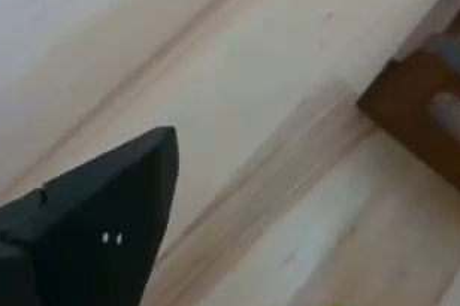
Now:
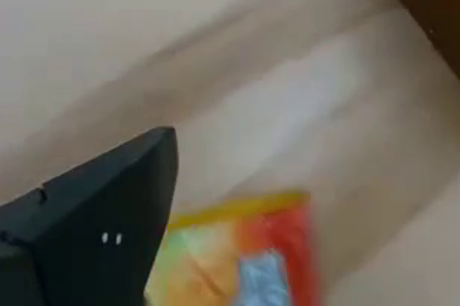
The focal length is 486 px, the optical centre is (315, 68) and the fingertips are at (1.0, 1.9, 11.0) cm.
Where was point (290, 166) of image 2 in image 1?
[321, 286]
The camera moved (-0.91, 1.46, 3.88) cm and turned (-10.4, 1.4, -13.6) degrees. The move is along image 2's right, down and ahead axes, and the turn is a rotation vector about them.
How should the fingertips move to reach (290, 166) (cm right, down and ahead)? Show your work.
In image 1: (321, 286)
Lens distortion: small
With the camera's turn undone = (321, 286) rotated by (10.4, -1.4, 13.6) degrees = (271, 182)
Parallax in x = 271 − 290 = -19 px
Pixels from centre = 271 − 315 = -44 px
Depth = (focal length × move right − pixels from centre × move ahead) / parallax = (486 × (-0.91) − (-44) × 3.88) / (-19) = (-442.26 − (-170.72)) / (-19) = -271.54 / (-19) = 14.3 cm
Right of the camera = (x − centre x) × depth / focal length = (290 − 315) × 14.3 / 486 = -0.7 cm
Down from the camera = (y − centre y) × depth / focal length = (166 − 68) × 14.3 / 486 = 2.9 cm
Offset = (right, down, depth) − fingertips = (-0.7, 2.9, 14.3) − (1.0, 1.9, 11.0) = (-1.7, 1.0, 3.3) cm
Would closing now pinch that exact spot? no
